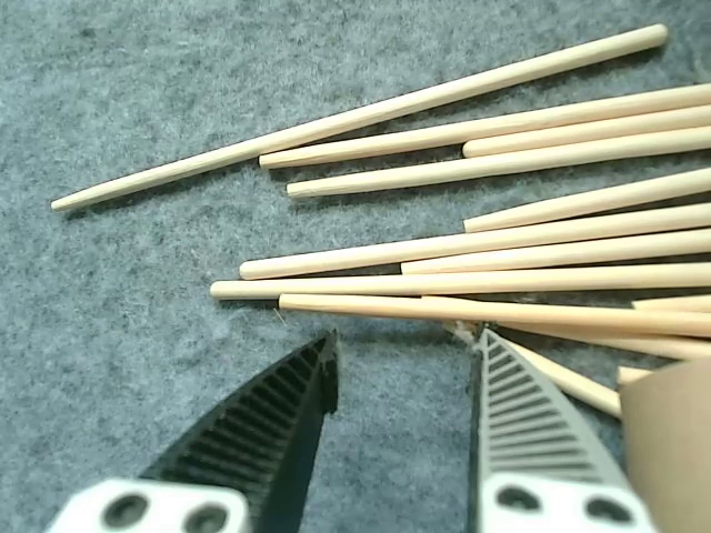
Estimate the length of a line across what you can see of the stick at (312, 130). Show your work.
Physical size ≈ 19.3 cm
Edge pixels: (51, 203), (667, 32)
Size in pixels = √((667 − 51)² + (203 − 32)²) = 639 px
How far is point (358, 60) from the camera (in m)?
0.155
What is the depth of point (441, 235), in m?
0.142
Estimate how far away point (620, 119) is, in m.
0.131
